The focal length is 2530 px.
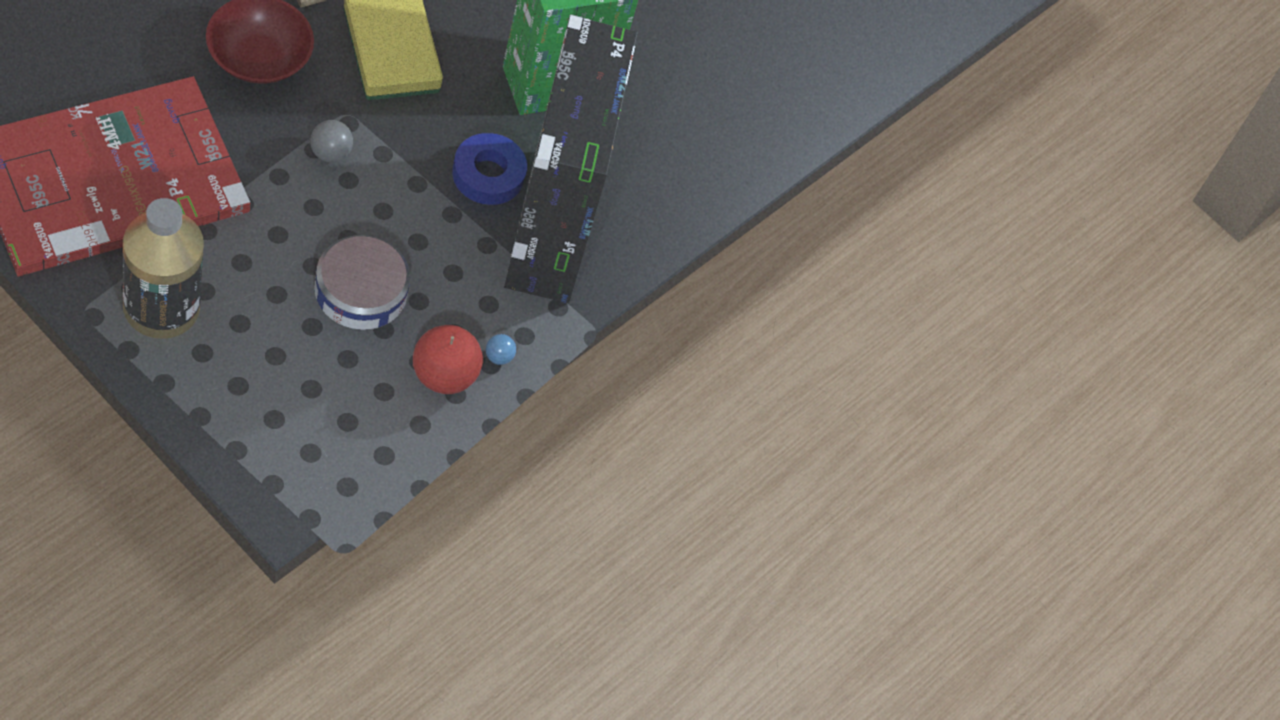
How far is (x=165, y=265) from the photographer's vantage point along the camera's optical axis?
2173 mm

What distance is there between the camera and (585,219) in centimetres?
224.1

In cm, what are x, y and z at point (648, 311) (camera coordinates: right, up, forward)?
(1.1, 6.2, 325.6)

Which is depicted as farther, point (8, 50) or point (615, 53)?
point (8, 50)

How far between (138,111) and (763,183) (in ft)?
1.97

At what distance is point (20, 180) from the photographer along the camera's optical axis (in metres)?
2.31

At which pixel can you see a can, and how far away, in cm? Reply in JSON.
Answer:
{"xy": [362, 282], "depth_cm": 229.3}

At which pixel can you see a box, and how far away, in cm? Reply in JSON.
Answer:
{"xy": [571, 158], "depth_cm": 218.1}

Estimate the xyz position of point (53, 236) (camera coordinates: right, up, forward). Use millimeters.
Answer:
(-528, 111, 2282)

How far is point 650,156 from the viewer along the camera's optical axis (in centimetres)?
246.4

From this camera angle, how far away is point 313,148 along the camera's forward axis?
2373 millimetres

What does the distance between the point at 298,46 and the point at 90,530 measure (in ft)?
2.60

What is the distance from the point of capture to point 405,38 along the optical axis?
8.046 feet

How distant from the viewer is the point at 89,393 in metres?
3.06

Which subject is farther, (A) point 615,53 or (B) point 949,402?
(B) point 949,402

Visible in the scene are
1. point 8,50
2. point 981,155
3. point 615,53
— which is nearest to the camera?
point 615,53

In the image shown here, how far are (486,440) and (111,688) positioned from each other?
551 millimetres

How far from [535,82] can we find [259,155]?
27.0 cm

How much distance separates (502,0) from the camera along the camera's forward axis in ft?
8.29
